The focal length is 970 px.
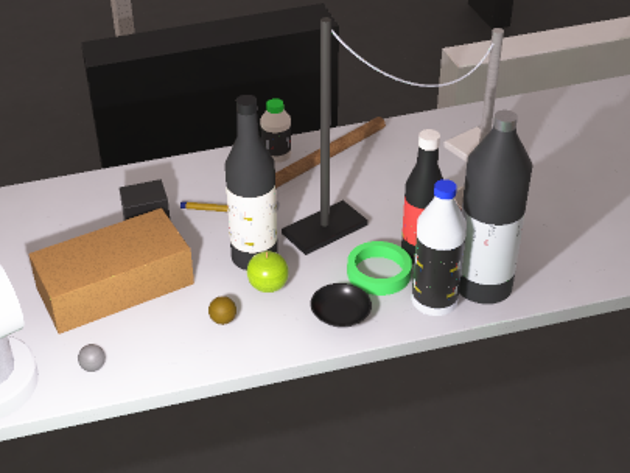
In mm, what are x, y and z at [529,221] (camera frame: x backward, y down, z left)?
(-1656, -26, -353)

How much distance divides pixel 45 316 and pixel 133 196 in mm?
242

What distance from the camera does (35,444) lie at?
7.979 feet

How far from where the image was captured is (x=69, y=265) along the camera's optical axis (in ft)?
4.779

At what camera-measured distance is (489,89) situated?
5.573 feet

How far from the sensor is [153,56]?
289.4 centimetres

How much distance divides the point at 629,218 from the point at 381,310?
468 mm

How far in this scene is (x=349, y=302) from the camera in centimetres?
150.3

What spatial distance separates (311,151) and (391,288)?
15.56 inches

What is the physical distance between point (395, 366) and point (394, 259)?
111.6 centimetres

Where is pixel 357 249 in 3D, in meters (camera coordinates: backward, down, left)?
(-1.565, 0.021, -0.066)

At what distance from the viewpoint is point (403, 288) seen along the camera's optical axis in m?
1.533

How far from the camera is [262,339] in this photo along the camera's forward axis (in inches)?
57.01

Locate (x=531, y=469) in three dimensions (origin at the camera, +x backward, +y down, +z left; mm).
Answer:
(-2410, 547, -506)

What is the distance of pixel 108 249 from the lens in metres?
1.484

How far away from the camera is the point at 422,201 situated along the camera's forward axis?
1.489 meters

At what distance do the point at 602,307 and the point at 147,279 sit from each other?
68.9 cm
